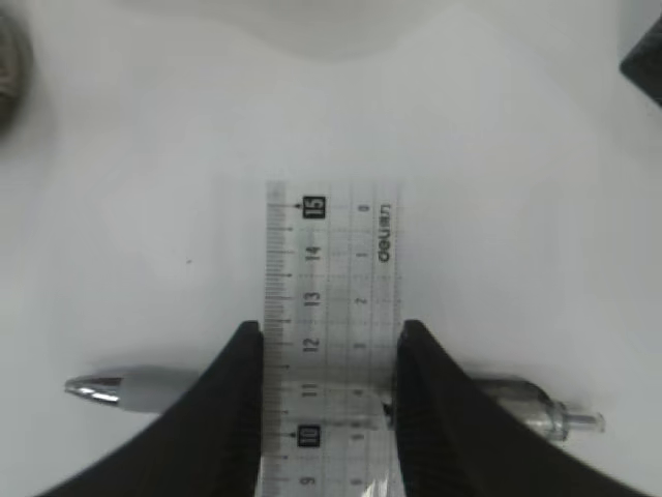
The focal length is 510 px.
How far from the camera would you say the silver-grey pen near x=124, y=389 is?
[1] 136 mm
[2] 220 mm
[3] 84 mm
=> [1] 136 mm
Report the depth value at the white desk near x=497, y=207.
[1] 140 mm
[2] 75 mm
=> [1] 140 mm
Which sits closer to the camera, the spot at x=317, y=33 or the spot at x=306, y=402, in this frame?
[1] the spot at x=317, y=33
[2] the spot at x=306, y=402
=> [2] the spot at x=306, y=402
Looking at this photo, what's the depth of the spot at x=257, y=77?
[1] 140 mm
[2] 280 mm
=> [1] 140 mm
